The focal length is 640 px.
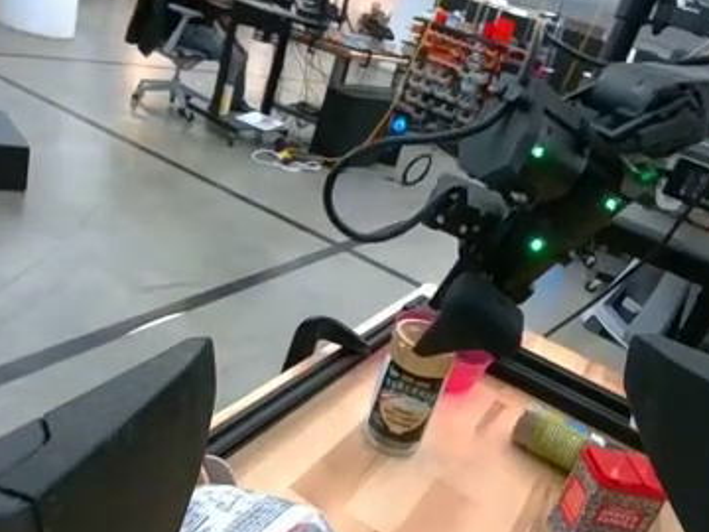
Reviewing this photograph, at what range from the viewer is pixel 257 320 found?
2.38m

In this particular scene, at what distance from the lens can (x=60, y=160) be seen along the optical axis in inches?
127.21

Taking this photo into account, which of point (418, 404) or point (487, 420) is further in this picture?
point (487, 420)

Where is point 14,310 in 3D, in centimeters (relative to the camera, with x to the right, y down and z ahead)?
(-107.2, 14.0, 202.3)

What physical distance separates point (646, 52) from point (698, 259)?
37.6 centimetres

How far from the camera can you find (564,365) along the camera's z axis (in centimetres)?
82.0

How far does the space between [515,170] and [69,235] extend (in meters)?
2.49

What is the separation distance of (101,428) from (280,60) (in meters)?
4.56

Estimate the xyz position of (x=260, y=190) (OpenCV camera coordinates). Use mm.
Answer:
(-541, -440, 3706)

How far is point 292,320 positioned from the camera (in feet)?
8.05

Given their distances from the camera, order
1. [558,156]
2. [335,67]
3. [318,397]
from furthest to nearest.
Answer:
[335,67] > [318,397] > [558,156]

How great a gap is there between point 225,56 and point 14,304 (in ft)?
8.61

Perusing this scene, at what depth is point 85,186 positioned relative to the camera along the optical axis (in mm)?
3052

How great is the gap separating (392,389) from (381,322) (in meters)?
0.21

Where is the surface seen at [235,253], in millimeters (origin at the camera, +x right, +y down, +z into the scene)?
(-527, -57, 2841)

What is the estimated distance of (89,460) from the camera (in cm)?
6.9

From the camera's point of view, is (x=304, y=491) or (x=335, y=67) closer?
(x=304, y=491)

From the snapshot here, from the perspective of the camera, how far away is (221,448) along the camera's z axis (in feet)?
1.66

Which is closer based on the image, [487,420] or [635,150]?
[635,150]

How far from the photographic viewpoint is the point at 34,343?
191.1 centimetres

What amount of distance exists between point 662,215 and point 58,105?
3.84 metres

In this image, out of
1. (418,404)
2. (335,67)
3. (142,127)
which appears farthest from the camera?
(335,67)

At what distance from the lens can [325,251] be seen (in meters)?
3.16
